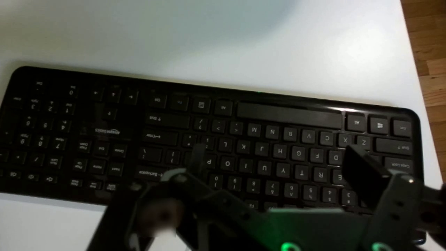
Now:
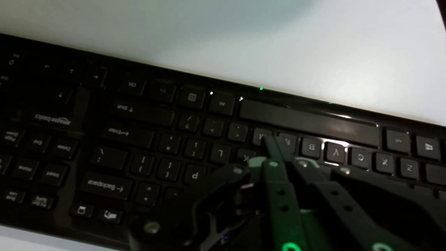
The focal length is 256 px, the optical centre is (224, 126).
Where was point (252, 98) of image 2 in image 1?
[245, 101]
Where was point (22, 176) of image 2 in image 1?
[97, 172]
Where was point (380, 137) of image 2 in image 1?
[343, 121]
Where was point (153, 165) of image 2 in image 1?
[180, 156]
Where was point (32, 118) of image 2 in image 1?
[94, 131]
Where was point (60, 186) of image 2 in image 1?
[122, 176]
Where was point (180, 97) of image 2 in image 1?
[192, 105]
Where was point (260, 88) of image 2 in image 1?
[253, 92]
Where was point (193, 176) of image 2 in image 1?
[207, 162]
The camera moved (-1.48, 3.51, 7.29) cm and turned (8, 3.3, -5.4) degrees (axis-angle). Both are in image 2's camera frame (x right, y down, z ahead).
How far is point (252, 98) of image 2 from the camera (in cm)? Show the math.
Match in image 1: (245, 101)
Lens distortion: small
Without the rotation = (245, 101) rotated by (-8, -3.3, 5.4) degrees = (231, 138)
Parallax in y = 138 - 98 = 40 px
Pixels from centre = 138 - 126 = 12 px
Depth = (focal length * move down - pixels from centre * move ahead) / parallax = (256 * 3.51 - 12 * 7.29) / 40 = (898.56 - 87.48) / 40 = 811.08 / 40 = 20.3 cm
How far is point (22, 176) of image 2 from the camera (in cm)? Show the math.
Match in image 1: (97, 172)
Lens distortion: small
Without the rotation = (97, 172) rotated by (-8, -3.3, 5.4) degrees = (68, 198)
Parallax in x = 68 - 22 = 46 px
Pixels from centre = 68 - 224 = -156 px
Depth = (focal length * move right - pixels from centre * move ahead) / parallax = (256 * (-1.48) - (-156) * 7.29) / 46 = (-378.88 - (-1137.24)) / 46 = 758.36 / 46 = 16.5 cm
